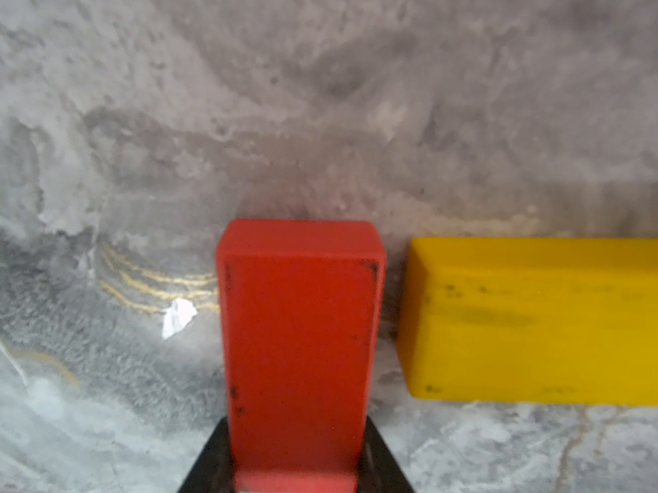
What's the z-distance of the spot at pixel (x=593, y=52) from the camera?
A) 13.0 cm B) 6.0 cm
B
Which is the far one, the spot at pixel (x=468, y=453) or the spot at pixel (x=45, y=108)?
A) the spot at pixel (x=468, y=453) B) the spot at pixel (x=45, y=108)
A
distance camera the spot at pixel (x=72, y=127)
A) 11.9 cm B) 6.1 cm
B
depth of the spot at pixel (x=131, y=166)
A) 11.3 cm B) 6.4 cm
B
Between the spot at pixel (x=131, y=166) and the spot at pixel (x=253, y=403), what's the distance?
A) 7.4 cm B) 5.0 cm C) 10.9 cm
B
What is the distance between the camera and the spot at pixel (x=66, y=284)?
A) 7.5 cm B) 12.1 cm
A
Compute the depth of the spot at pixel (x=253, y=403) in camera coordinates.
A) 6.8 cm B) 2.7 cm C) 4.3 cm
A
Estimate the true distance between the spot at pixel (x=468, y=453) and the spot at pixel (x=66, y=284).
A) 6.2 cm B) 11.2 cm C) 20.1 cm
B
